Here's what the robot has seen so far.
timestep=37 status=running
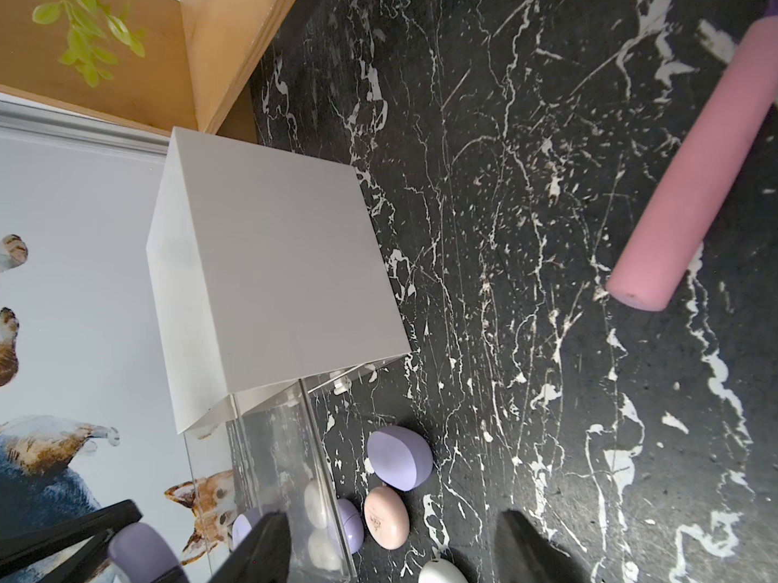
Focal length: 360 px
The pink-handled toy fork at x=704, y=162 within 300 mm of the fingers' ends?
yes
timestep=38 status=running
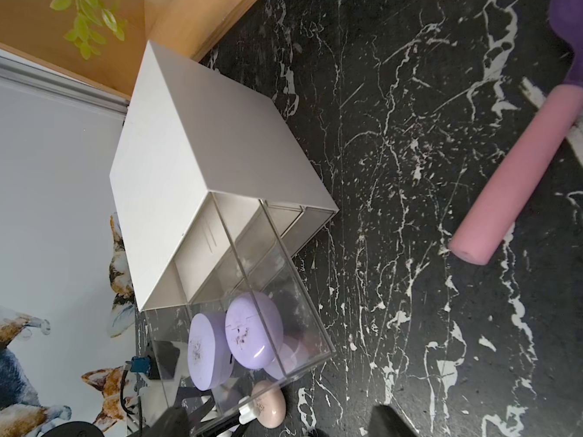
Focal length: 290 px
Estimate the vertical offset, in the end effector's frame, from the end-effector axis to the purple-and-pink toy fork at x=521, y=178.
47 mm up
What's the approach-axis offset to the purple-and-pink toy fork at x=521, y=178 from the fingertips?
114 mm
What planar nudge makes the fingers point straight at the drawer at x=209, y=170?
55 mm to the left and 41 mm up
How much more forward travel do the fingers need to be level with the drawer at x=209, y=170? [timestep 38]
162 mm
